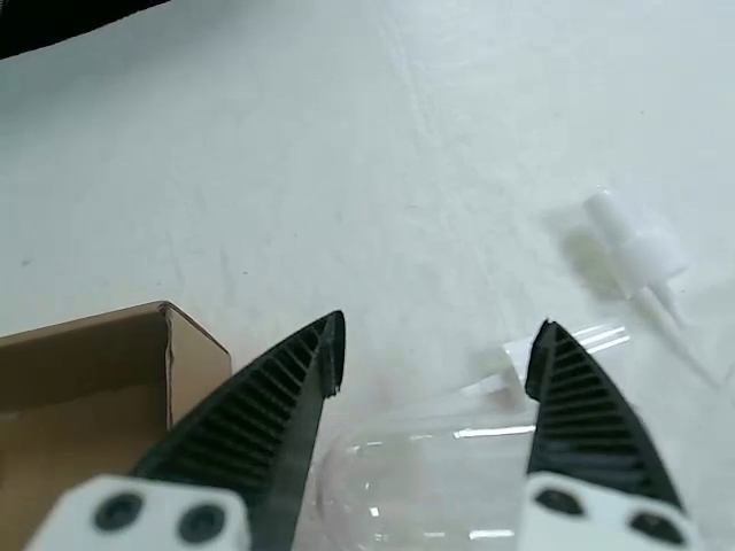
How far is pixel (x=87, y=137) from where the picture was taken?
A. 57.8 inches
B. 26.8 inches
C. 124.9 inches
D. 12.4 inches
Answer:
D
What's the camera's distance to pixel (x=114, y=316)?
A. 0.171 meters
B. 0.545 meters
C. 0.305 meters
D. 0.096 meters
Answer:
A
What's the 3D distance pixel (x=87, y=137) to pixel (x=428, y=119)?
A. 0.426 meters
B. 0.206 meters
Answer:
B
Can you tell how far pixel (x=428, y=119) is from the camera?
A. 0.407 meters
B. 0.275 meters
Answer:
B
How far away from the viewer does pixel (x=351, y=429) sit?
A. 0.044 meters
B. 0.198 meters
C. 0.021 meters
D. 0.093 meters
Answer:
B
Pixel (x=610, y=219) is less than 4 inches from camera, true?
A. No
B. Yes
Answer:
A
